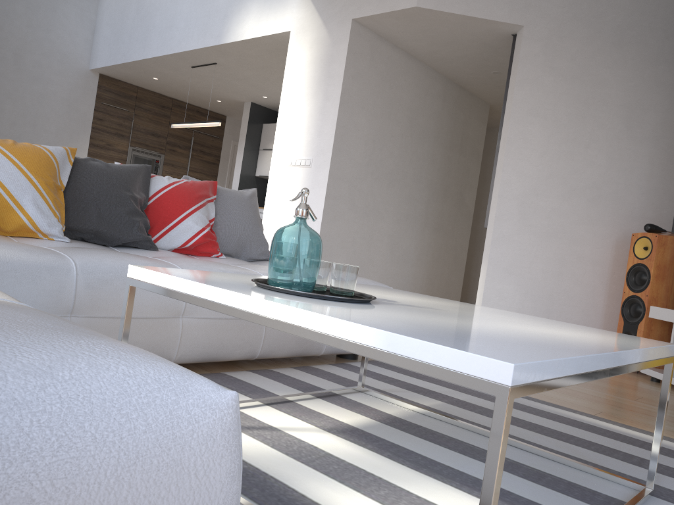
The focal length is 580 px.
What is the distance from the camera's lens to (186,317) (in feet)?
7.09

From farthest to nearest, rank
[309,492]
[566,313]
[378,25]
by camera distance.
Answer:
[378,25] → [566,313] → [309,492]

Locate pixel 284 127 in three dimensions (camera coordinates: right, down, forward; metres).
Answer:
(-0.49, -1.15, 5.35)

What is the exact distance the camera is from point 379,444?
1.73m

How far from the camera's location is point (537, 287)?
15.0ft

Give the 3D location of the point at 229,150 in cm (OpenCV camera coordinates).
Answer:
(-185, -176, 1001)

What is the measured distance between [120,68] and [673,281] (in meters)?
6.89

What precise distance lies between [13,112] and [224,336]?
6678 millimetres

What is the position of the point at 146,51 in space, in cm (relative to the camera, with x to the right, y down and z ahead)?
(-232, -245, 710)

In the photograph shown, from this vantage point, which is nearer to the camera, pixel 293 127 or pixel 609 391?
pixel 609 391

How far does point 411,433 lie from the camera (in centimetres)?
189

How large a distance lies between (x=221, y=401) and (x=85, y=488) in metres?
0.16

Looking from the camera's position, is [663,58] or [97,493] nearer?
[97,493]

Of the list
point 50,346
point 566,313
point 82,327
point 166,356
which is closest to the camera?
point 50,346

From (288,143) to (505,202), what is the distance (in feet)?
6.54

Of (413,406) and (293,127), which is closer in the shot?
(413,406)

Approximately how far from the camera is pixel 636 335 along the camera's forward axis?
4.19 m

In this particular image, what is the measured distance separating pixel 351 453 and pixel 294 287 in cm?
54

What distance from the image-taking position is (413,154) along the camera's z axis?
19.0 feet

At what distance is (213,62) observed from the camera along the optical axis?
6.81 metres

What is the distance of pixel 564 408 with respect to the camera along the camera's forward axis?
2.60 meters

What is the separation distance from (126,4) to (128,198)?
6.03 metres

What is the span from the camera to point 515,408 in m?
2.47
